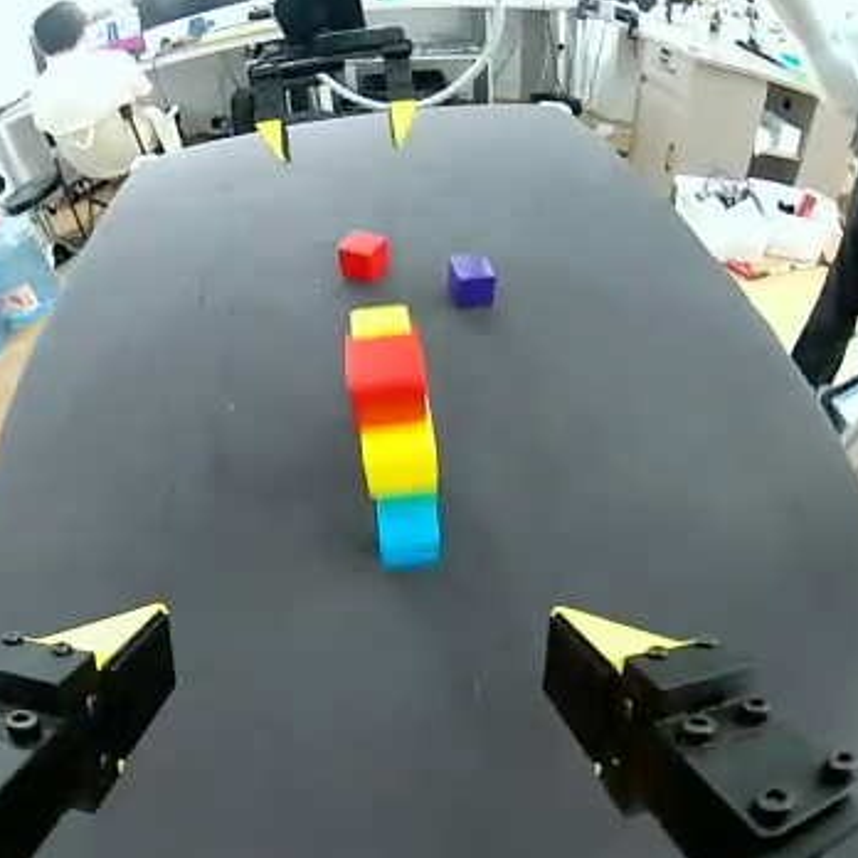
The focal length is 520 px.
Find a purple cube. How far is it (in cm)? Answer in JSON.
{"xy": [472, 279], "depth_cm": 37.3}
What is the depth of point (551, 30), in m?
1.996
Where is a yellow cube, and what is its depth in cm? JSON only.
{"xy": [395, 452], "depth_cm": 21.6}
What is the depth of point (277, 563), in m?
0.286
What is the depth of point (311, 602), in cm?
27.0
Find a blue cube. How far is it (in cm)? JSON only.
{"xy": [408, 518], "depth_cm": 25.7}
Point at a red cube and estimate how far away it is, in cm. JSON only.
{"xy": [385, 366], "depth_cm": 20.4}
